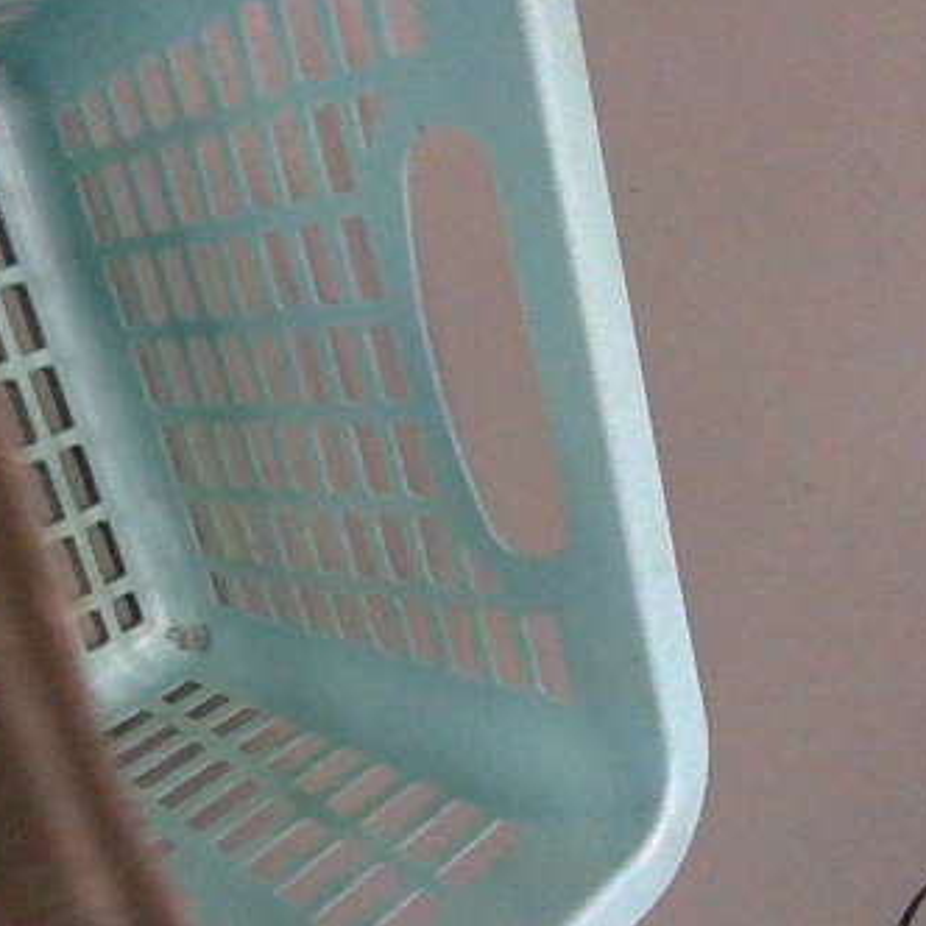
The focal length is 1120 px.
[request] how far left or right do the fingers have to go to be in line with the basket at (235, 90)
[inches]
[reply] Left 2.1 inches
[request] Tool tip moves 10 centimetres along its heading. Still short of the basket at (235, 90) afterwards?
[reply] Yes
